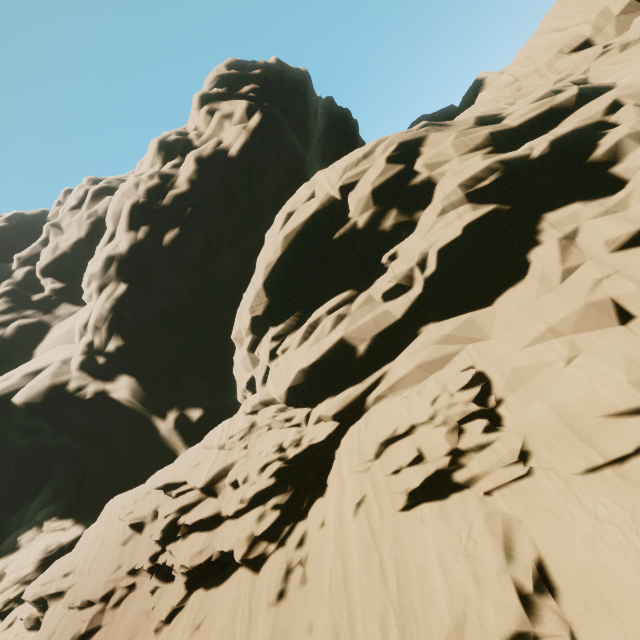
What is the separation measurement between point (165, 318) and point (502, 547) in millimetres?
30835

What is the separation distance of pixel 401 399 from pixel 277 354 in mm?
6916

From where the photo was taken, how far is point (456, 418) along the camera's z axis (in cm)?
962

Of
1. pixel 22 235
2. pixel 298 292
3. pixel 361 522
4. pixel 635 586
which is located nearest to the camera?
pixel 635 586

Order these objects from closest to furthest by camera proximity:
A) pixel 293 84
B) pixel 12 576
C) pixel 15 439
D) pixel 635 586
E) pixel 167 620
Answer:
1. pixel 635 586
2. pixel 167 620
3. pixel 12 576
4. pixel 15 439
5. pixel 293 84

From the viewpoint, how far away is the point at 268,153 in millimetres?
31531

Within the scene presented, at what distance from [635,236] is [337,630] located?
1368 cm

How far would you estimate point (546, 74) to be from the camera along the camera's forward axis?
20.9m

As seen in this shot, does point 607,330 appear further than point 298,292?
No

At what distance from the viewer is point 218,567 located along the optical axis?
11.2 meters

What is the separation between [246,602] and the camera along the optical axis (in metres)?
9.02

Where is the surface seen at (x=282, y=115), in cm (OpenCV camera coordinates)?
(-394, -2147, 3359)

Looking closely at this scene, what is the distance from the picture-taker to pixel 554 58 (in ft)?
67.7

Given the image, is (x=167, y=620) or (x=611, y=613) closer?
(x=611, y=613)

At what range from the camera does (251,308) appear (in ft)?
55.0

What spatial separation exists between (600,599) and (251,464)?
10.5m

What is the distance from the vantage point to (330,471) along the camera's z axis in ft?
38.9

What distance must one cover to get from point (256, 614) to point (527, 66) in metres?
34.0

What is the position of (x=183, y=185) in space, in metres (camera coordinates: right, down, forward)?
(-13.06, -12.87, 30.61)

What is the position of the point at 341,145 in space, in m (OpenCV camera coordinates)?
(3.26, -26.50, 48.59)

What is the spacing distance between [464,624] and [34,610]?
2359 cm

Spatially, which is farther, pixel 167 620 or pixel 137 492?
pixel 137 492

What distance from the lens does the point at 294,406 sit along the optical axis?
15172 millimetres
